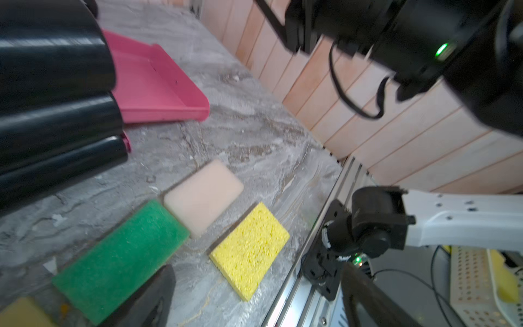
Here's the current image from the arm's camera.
claw alignment to the green sponge at (99, 282) ... Left by 16 cm / down by 9 cm.
lateral correction for the yellow sponge at (244, 256) ... Left.
forward fingertip travel left to the green sponge at (99, 282) ... 5 cm.
